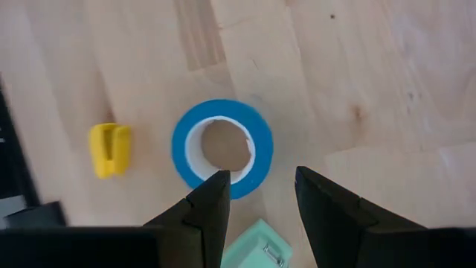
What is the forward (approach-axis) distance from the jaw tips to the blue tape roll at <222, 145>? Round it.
6 centimeters
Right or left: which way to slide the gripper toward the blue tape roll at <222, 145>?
Left
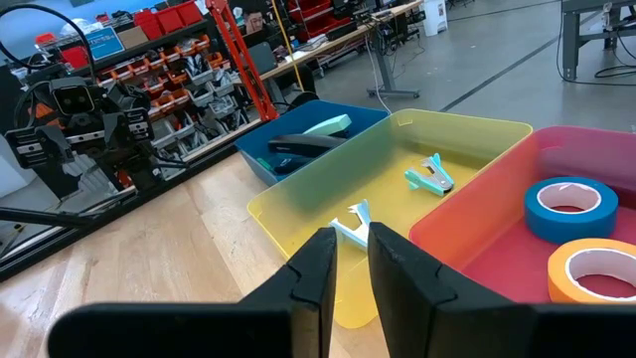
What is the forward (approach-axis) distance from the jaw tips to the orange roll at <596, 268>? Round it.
9 centimeters
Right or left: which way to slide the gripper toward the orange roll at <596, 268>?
Right
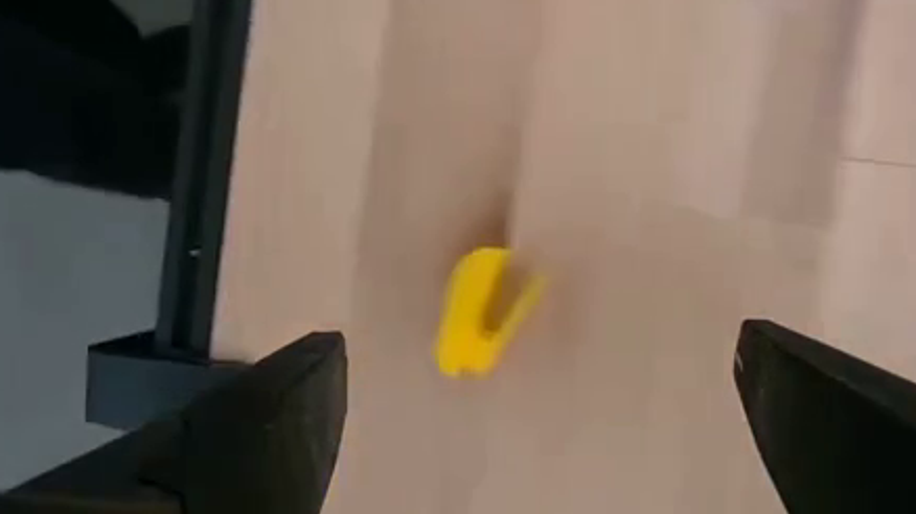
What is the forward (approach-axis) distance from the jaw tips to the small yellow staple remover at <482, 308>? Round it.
8 centimeters
